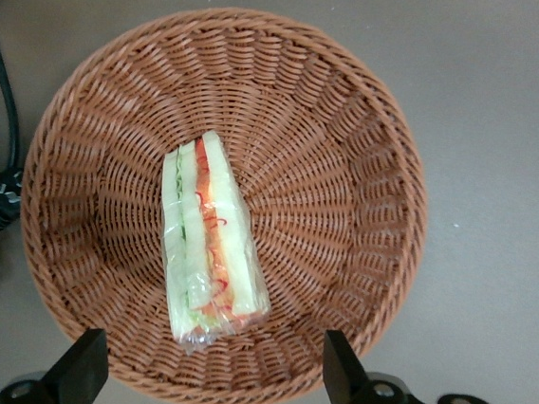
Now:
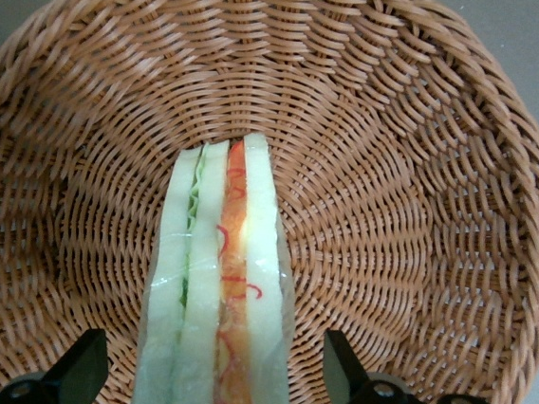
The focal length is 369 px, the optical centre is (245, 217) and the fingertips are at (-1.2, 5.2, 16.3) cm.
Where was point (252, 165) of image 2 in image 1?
[210, 151]
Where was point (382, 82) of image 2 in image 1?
[286, 76]
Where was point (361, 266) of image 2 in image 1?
[303, 201]
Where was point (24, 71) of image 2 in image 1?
[58, 130]
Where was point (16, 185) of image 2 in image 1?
[67, 202]
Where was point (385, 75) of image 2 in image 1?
[286, 71]
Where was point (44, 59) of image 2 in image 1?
[68, 119]
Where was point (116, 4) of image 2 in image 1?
[102, 74]
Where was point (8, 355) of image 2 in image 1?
[89, 310]
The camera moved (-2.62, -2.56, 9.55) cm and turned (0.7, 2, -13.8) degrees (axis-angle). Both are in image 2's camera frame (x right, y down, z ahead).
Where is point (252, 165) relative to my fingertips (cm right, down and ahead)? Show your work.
Same point in image 1: (210, 151)
Lens distortion: small
Corrected for the turn = (210, 151) rotated by (-0.7, -2, 13.8) degrees = (213, 147)
Shift in x = 213 − 252 = -39 px
Pixels from centre = 213 − 245 = -32 px
Depth = (focal length × move right − pixels from centre × move ahead) ÷ shift = (369 × (-2.62) − (-32) × 9.55) ÷ (-39) = (-966.78 − (-305.6)) ÷ (-39) = -661.18 ÷ (-39) = 17.0 cm
Right of the camera = (x − centre x) × depth ÷ focal length = (252 − 245) × 17.0 ÷ 369 = 0.3 cm
Down from the camera = (y − centre y) × depth ÷ focal length = (165 − 217) × 17.0 ÷ 369 = -2.4 cm
Offset = (right, down, depth) − fingertips = (0.3, -2.4, 17.0) − (-1.2, 5.2, 16.3) = (1.5, -7.6, 0.7) cm
Between the fingers? no
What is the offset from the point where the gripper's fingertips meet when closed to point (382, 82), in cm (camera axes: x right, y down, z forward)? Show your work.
Same point in image 1: (286, 76)
Lens distortion: small
Corrected for the turn = (286, 76) rotated by (-0.7, -2, 13.8) degrees = (305, 94)
Shift in x = 305 − 382 = -77 px
Pixels from centre = 305 − 245 = 60 px
Depth = (focal length × move right − pixels from centre × move ahead) ÷ shift = (369 × (-2.62) − 60 × 9.55) ÷ (-77) = (-966.78 − 573) ÷ (-77) = -1539.78 ÷ (-77) = 20.0 cm
Right of the camera = (x − centre x) × depth ÷ focal length = (382 − 245) × 20.0 ÷ 369 = 7.4 cm
Down from the camera = (y − centre y) × depth ÷ focal length = (82 − 217) × 20.0 ÷ 369 = -7.3 cm
Offset = (right, down, depth) − fingertips = (7.4, -7.3, 20.0) − (-1.2, 5.2, 16.3) = (8.6, -12.5, 3.7) cm
Between the fingers? no
